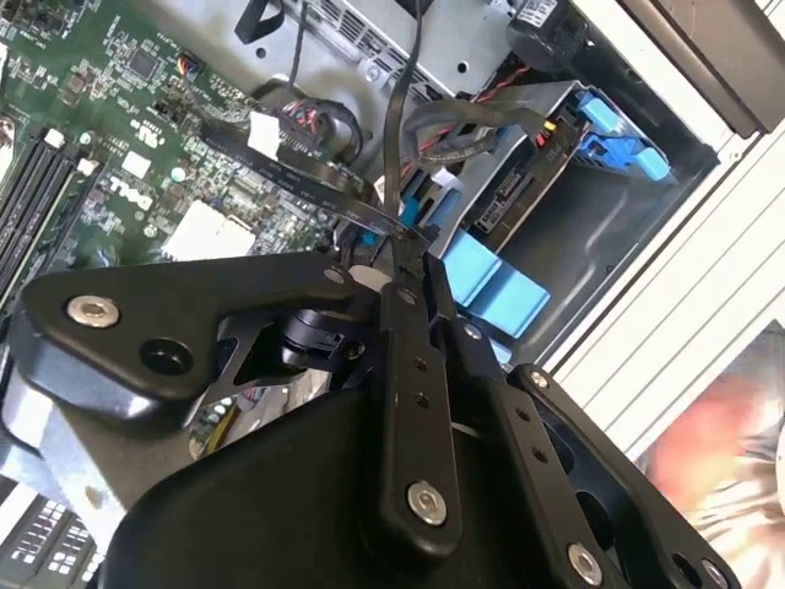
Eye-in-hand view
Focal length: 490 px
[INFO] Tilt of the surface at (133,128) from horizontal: 2°
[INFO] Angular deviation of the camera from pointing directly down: 24°
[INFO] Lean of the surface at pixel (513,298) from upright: 84°
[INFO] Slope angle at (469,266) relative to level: 6°
